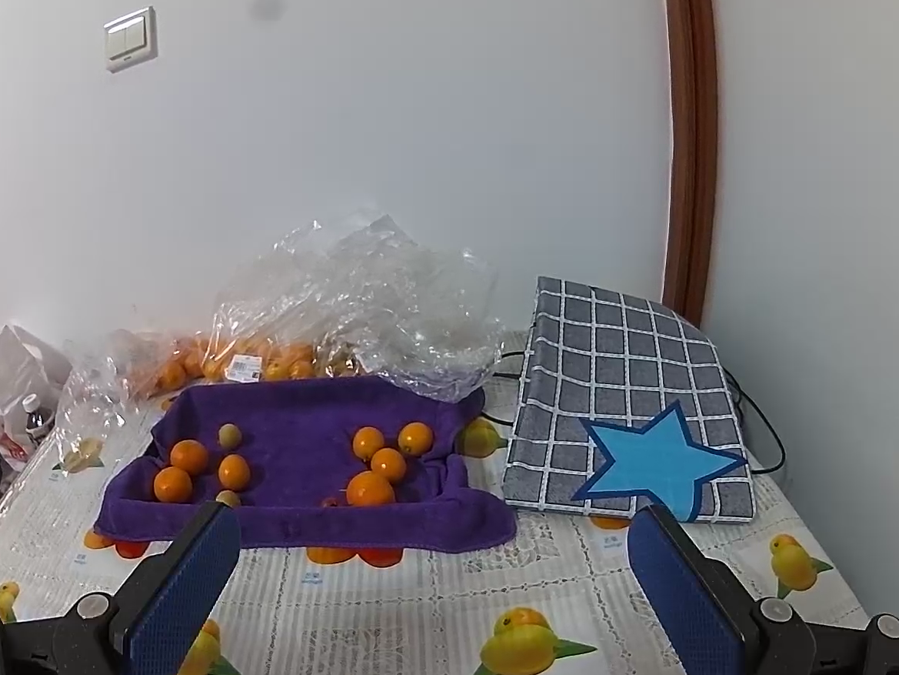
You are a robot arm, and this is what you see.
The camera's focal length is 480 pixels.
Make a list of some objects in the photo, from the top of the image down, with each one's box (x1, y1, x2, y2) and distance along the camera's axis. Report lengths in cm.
1. white light switch: [104, 6, 157, 72], 45.4 cm
2. gray checkered cloth: [503, 277, 754, 523], 52.2 cm
3. purple cloth tray: [96, 376, 516, 553], 51.2 cm
4. orange fruit: [398, 422, 434, 456], 45.8 cm
5. orange fruit: [352, 426, 385, 463], 45.7 cm
6. orange fruit: [169, 439, 208, 477], 44.0 cm
7. orange fruit: [370, 447, 407, 484], 42.8 cm
8. orange fruit: [218, 453, 251, 492], 42.5 cm
9. orange fruit: [153, 466, 192, 503], 40.6 cm
10. orange fruit: [345, 470, 395, 506], 38.5 cm
11. orange fruit: [115, 541, 149, 560], 36.1 cm
12. orange fruit: [306, 546, 358, 565], 37.2 cm
13. orange fruit: [357, 548, 403, 568], 37.0 cm

